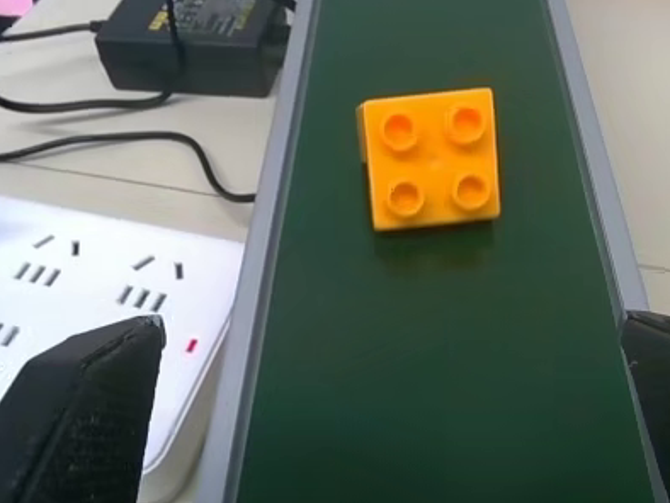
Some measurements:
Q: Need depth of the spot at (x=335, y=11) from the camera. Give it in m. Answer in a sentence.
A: Its depth is about 0.254 m.
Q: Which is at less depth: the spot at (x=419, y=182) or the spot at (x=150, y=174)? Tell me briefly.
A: The spot at (x=419, y=182).
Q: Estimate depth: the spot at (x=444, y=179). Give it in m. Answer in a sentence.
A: That's 0.166 m.
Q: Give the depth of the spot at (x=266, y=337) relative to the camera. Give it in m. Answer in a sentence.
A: That's 0.155 m.
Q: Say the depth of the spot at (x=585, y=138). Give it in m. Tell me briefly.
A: Around 0.194 m.
